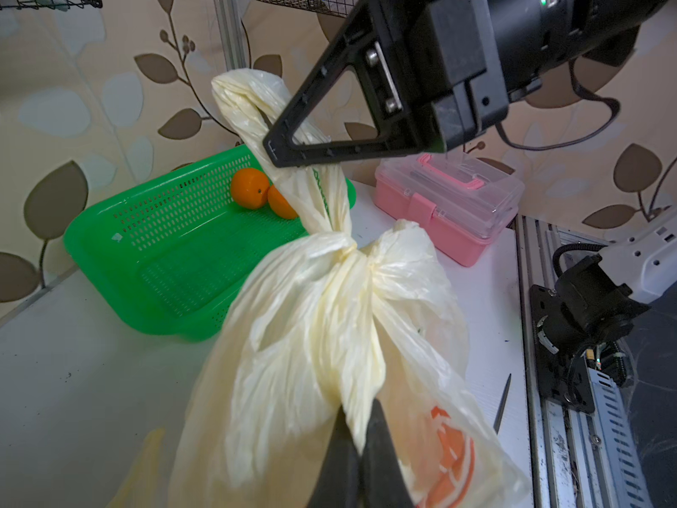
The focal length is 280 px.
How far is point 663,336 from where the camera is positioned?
434mm

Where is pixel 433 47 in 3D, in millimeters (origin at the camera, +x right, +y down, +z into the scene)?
(42, -84, 119)

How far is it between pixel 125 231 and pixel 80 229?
56 millimetres

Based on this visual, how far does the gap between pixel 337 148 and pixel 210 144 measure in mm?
657

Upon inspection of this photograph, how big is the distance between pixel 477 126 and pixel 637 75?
0.56 m

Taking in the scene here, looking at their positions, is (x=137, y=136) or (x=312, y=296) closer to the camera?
(x=312, y=296)

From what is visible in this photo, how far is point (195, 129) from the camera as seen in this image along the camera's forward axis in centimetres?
65.8

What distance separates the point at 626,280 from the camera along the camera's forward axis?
1.006 feet

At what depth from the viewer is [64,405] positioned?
0.36m

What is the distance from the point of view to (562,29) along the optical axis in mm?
128

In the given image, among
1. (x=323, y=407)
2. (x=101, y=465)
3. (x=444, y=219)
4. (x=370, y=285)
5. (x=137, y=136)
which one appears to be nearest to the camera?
(x=323, y=407)

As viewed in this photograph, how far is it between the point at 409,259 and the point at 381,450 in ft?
0.24

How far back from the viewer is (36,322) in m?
0.42

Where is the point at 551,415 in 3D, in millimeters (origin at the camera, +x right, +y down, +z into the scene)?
(288, 203, 357)

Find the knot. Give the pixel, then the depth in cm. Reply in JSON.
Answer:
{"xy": [342, 246], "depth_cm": 12.4}

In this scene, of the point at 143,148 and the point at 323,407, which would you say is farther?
the point at 143,148

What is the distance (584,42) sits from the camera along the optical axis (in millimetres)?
133

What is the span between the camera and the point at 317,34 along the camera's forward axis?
0.59m
